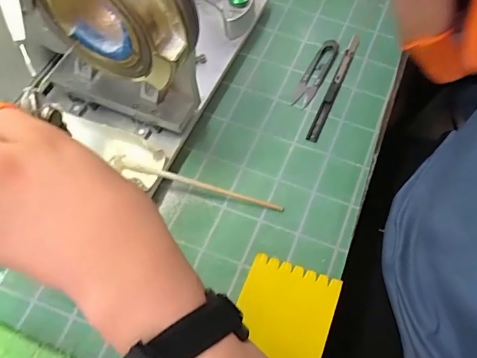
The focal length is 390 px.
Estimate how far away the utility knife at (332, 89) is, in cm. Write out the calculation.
Edge pixels: (357, 35), (310, 141)
Physical size across the view ~ 13.1 cm
Size in the image = sqrt((357 - 310)**2 + (141 - 35)**2) = 116 px
Depth = focal length * physical size / size in the image = 390 * 13.1 / 116 = 44.0 cm
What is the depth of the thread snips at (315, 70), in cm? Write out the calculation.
Edge pixels: (331, 39), (293, 105)
Physical size across the view ~ 8.7 cm
Size in the image = sqrt((331 - 293)**2 + (105 - 39)**2) = 76 px
Depth = focal length * physical size / size in the image = 390 * 8.7 / 76 = 44.6 cm
